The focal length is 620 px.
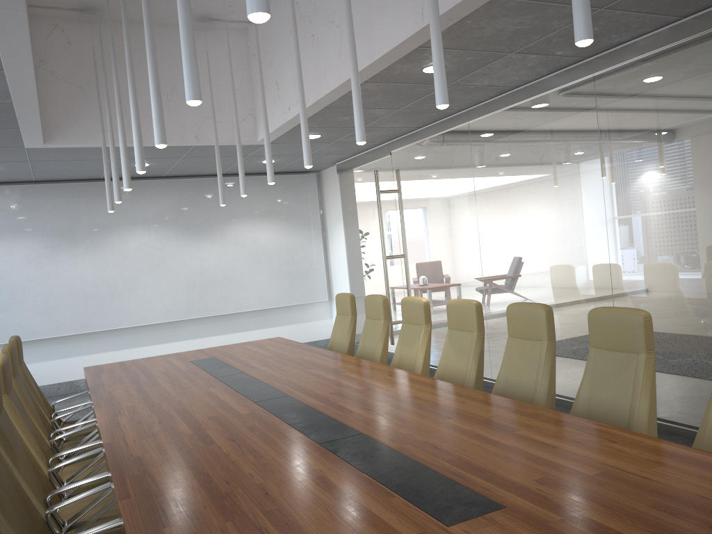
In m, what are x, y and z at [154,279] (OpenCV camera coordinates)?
(-3.48, 0.22, 10.62)

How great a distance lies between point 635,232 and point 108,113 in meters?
5.29

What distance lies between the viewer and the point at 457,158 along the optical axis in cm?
797

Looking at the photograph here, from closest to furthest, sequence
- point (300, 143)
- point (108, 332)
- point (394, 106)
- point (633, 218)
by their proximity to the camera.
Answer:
point (633, 218) < point (394, 106) < point (300, 143) < point (108, 332)

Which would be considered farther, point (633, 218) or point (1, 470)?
point (633, 218)

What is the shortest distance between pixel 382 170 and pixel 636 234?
482 centimetres

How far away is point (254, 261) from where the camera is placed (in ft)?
37.4

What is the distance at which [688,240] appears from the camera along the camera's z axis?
516cm

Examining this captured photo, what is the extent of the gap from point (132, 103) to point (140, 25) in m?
3.85

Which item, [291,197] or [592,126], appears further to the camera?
[291,197]

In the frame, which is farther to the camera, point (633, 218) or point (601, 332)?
point (633, 218)

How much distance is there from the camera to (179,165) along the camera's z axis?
9.78 meters

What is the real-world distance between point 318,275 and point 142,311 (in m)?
3.29

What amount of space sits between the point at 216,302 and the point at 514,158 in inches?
245

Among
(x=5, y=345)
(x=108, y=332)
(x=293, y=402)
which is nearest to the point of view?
(x=293, y=402)

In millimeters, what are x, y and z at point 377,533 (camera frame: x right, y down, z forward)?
(78, 950, 2197)

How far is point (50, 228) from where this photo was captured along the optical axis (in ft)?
32.6

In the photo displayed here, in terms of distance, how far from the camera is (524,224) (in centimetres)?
695

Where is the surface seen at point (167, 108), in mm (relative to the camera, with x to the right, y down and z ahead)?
(-2406, -2016, 7857)

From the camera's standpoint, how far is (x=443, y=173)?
8.28 meters

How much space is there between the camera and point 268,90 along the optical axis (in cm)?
774

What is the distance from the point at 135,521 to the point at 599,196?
16.5 ft

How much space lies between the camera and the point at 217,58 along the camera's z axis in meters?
8.14
